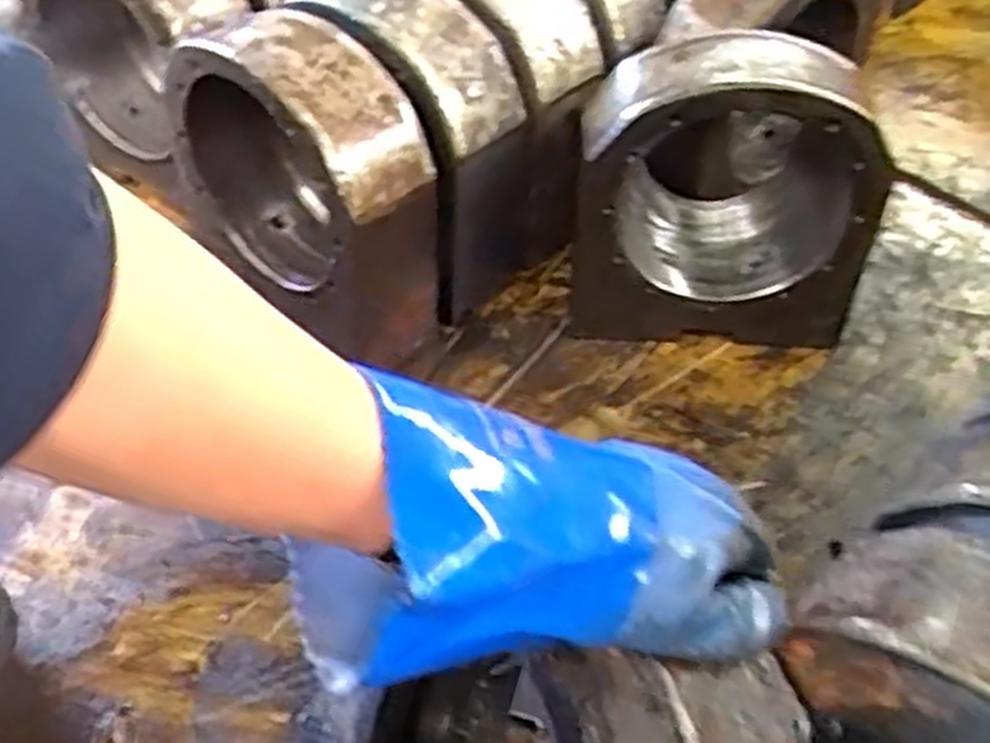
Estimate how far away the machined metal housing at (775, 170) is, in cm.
80.7
